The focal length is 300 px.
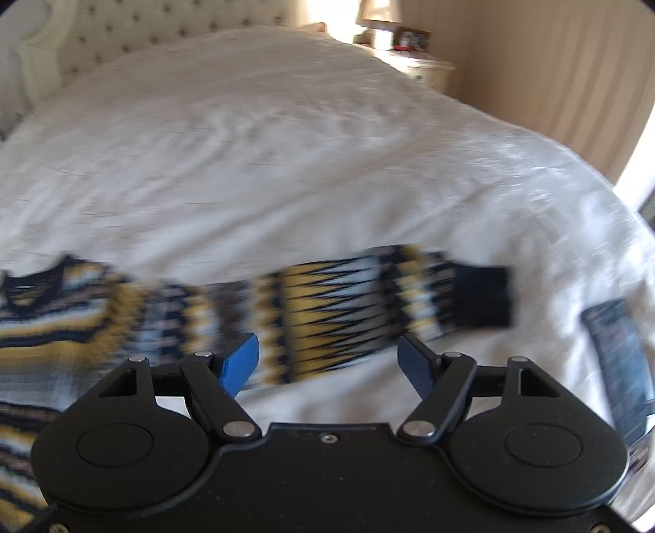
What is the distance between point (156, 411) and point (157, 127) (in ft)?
2.298

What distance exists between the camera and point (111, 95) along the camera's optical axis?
0.727m

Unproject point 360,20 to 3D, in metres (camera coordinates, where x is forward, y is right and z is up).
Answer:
(1.188, 0.152, 1.275)

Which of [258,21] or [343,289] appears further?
[258,21]

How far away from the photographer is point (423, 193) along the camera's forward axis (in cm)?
31.1

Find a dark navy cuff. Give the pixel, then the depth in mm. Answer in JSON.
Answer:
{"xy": [483, 297], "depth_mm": 246}

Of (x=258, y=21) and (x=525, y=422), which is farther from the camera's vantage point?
(x=258, y=21)

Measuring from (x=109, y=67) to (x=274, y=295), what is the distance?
138.2cm

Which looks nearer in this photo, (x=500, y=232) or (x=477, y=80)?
(x=500, y=232)

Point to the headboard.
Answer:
(122, 37)

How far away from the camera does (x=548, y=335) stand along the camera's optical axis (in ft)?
0.681

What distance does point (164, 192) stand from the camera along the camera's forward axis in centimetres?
40.4

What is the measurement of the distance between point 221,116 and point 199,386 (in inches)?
25.36

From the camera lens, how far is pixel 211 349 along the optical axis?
256 millimetres

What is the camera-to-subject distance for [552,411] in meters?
0.052

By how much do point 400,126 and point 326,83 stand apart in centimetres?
29.8

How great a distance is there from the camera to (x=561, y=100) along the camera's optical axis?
2.608 ft

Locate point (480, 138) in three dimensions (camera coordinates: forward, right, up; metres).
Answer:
(0.376, 0.216, 0.187)

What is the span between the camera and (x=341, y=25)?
3.831ft
